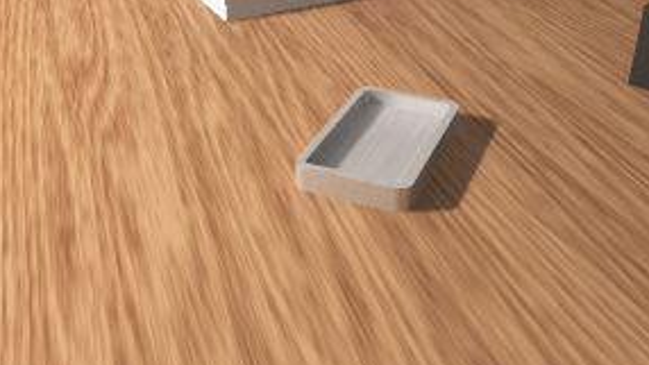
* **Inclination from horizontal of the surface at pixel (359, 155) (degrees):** 0
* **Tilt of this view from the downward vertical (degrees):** 57
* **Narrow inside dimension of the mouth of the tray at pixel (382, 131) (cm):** 5
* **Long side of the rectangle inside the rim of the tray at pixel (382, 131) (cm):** 8
